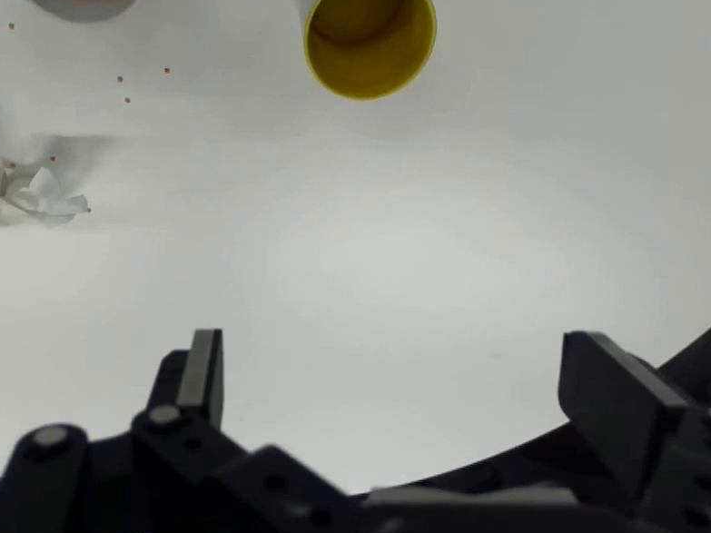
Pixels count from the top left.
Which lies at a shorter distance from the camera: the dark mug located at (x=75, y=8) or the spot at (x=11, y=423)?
The dark mug located at (x=75, y=8).
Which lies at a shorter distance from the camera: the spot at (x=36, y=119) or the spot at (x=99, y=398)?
The spot at (x=36, y=119).
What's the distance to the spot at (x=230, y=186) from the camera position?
56.1 cm.
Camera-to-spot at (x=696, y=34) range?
52.8 cm.
